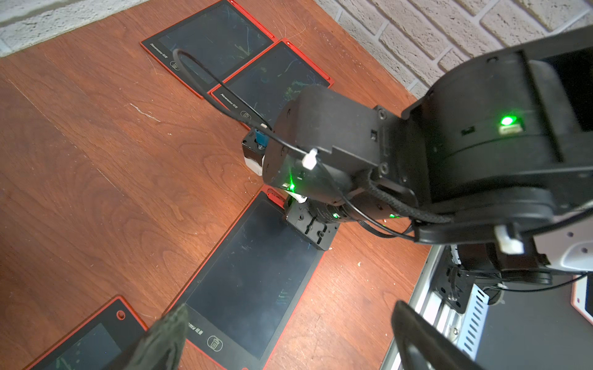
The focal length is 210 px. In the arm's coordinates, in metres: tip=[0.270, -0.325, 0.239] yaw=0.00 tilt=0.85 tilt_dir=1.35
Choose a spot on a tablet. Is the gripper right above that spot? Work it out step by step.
Tablet: pixel (244, 290)
Going straight down, the gripper lands at: (254, 284)
Error right in the image ≈ -0.014 m
Error up in the image ≈ -0.008 m
Image right, in the arm's axes = (cos(yaw), sin(yaw)) = (cos(0.00), sin(0.00)) = (1.000, 0.000)
Image up, in the arm's axes = (-sin(yaw), cos(yaw)) = (0.000, 1.000)
Move = error right · image right + error up · image up = -0.014 · (1.000, 0.000) + (-0.008) · (0.000, 1.000) = (-0.014, -0.008) m
New position = tip + move = (0.270, -0.325) + (-0.014, -0.008) = (0.256, -0.333) m
Length of the move = √((-0.014)² + (-0.008)²) = 0.016 m
Lined up (within 0.02 m)? 0.016 < 0.02, so yes
